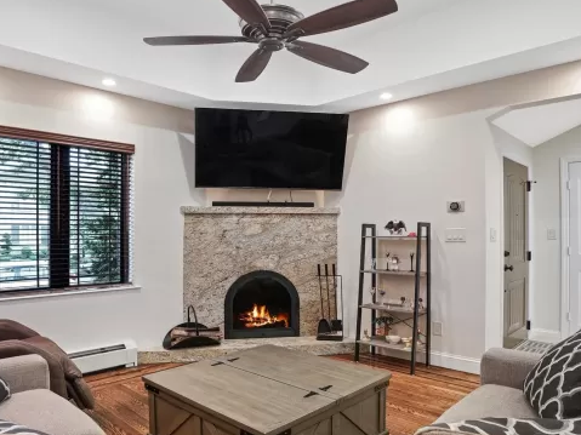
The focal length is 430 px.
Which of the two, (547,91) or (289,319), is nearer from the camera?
(547,91)

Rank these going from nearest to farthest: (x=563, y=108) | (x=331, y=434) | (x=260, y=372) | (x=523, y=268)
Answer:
(x=331, y=434)
(x=260, y=372)
(x=563, y=108)
(x=523, y=268)

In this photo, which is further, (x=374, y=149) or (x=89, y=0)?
(x=374, y=149)

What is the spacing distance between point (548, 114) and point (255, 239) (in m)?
3.10

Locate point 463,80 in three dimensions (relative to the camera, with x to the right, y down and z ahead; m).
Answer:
(1.49, -1.18, 3.87)

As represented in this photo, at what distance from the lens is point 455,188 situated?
4.07 meters

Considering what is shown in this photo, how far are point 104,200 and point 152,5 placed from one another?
1754 millimetres

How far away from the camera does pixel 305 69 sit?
15.4 feet

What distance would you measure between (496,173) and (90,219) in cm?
379

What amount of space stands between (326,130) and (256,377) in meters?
2.98

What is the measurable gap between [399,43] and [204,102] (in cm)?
192

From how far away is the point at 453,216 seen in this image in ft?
13.4

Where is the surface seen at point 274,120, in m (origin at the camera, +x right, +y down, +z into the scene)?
(-0.17, -1.00, 4.53)

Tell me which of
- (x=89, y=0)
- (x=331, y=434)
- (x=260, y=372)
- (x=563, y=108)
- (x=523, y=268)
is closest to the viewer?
(x=331, y=434)

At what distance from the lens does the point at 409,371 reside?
12.9 feet

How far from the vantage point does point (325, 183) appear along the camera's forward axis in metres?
4.72

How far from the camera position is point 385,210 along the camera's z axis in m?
4.49

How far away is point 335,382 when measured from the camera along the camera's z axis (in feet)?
7.44

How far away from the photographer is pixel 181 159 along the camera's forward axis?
175 inches

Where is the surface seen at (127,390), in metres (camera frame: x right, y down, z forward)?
(-1.28, 1.36, 3.27)

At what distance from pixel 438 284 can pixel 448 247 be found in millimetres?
358

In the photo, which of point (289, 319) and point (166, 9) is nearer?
point (166, 9)

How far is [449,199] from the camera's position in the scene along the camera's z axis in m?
4.10
